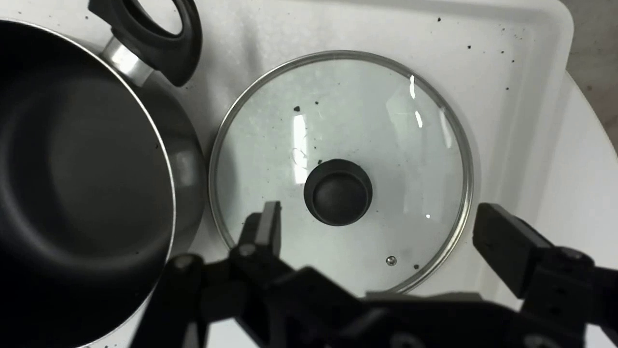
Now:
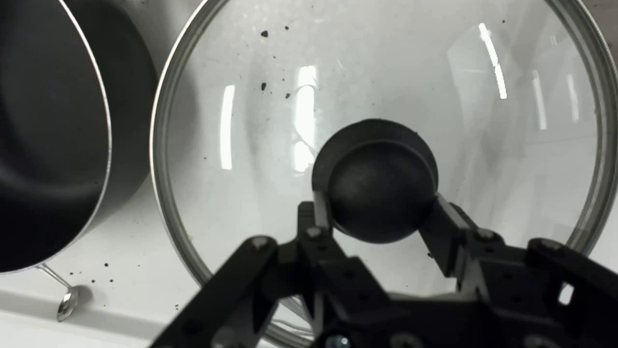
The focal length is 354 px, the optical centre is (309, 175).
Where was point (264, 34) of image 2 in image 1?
[298, 109]
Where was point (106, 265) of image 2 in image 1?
hidden
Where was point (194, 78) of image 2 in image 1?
[235, 151]
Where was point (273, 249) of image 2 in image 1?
on the gripper
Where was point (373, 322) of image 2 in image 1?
on the gripper
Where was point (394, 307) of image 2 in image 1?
on the gripper
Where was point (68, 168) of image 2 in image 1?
[113, 241]
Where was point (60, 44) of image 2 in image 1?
[112, 128]
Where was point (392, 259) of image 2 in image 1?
hidden
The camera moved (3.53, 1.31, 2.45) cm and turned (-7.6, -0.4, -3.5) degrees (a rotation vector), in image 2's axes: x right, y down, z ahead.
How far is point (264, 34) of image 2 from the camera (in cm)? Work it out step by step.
In image 1: (298, 109)
Lens distortion: small
Without the rotation = (298, 109) rotated by (7.6, 0.4, 3.5) degrees = (306, 58)
Shift in x = 306 - 264 = 42 px
Pixels from centre = 306 - 309 = -3 px
Depth = (focal length * move right - pixels from centre * move ahead) / shift = (354 * 3.53 - (-3) * 2.45) / 42 = (1249.62 - (-7.35)) / 42 = 1256.97 / 42 = 29.9 cm
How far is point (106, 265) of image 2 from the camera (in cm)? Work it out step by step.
In image 1: hidden, so can't triangulate
Estimated depth: about 38.7 cm
